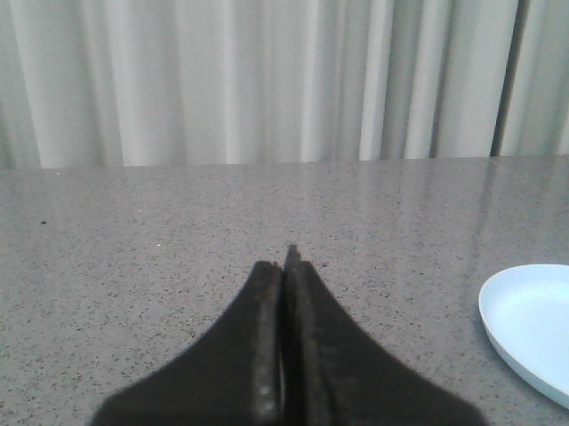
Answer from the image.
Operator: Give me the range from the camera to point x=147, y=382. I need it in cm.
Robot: 6.4
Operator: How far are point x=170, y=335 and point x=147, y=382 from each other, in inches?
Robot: 12.6
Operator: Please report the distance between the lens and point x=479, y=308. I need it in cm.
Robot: 36.0
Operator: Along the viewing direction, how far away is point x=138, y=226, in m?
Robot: 0.544
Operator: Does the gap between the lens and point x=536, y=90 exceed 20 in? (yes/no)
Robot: Yes.
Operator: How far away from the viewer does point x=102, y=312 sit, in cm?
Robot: 39.0
